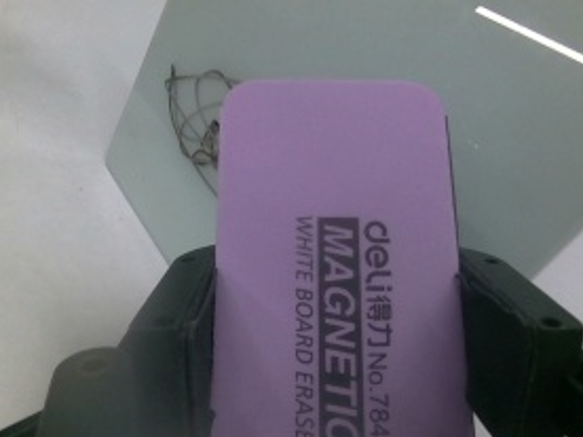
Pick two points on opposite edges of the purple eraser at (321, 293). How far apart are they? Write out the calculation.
Actual size ≈ 4.4 cm
Endpoints: (218, 293), (457, 293)
Size in pixels = 457 − 218 = 239 px
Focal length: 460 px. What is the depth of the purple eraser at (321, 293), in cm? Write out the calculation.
Distance from the camera = focal length × actual size / size in pixels = 460 × 4.4 / 239 = 8.5 cm
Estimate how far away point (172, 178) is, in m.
0.23
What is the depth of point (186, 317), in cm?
7.2
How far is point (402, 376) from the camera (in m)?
0.08
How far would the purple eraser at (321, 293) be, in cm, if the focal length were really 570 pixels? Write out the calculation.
Distance from the camera = focal length × actual size / size in pixels = 570 × 4.4 / 239 = 10.5 cm
